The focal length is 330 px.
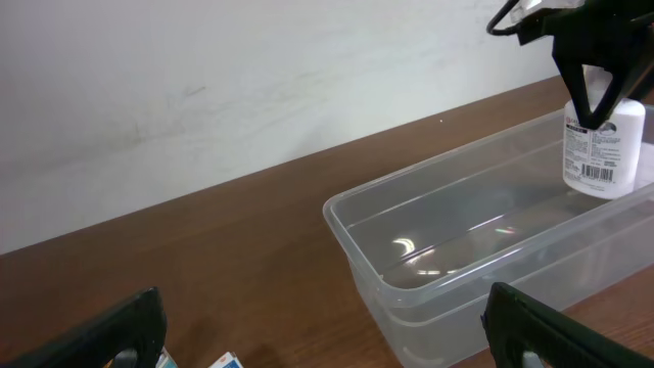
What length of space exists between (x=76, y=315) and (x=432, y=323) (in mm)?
410

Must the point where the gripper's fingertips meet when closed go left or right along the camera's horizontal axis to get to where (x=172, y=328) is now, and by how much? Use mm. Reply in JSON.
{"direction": "left", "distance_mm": 158}

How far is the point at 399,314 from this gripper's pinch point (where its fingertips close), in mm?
120

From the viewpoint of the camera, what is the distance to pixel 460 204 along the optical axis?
345 mm

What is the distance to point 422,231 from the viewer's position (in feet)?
1.122

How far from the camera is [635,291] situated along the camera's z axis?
10.29 inches

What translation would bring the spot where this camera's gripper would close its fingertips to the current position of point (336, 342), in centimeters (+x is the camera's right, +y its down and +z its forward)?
(0.8, 10.0, 18.5)

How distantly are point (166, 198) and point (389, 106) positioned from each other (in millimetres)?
454

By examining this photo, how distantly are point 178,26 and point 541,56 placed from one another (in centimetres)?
70.3

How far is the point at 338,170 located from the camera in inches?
22.07

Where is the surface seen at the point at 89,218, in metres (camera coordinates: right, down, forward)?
(-0.423, 0.059, 0.581)

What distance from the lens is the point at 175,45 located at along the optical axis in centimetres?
50.9

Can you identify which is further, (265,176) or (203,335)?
(265,176)

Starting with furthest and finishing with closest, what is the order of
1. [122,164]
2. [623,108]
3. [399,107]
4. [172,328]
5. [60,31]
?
[399,107], [122,164], [60,31], [172,328], [623,108]

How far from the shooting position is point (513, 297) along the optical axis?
8.2 cm

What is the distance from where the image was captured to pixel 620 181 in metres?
0.320

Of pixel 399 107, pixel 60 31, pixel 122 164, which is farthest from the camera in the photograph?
pixel 399 107

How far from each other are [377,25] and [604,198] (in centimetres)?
42.9

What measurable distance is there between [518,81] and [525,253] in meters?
0.634

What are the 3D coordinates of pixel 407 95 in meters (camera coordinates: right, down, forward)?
(0.154, -0.174, 0.647)

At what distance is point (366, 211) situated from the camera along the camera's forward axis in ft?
0.998

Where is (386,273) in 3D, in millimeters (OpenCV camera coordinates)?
(59, 90, 336)

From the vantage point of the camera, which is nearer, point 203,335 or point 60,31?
point 203,335

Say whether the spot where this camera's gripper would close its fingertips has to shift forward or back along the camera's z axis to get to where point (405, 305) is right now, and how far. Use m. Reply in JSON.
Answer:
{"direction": "forward", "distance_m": 0.093}

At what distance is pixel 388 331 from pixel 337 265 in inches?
4.79

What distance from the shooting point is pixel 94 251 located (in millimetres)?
504

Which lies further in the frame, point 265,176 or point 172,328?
point 265,176
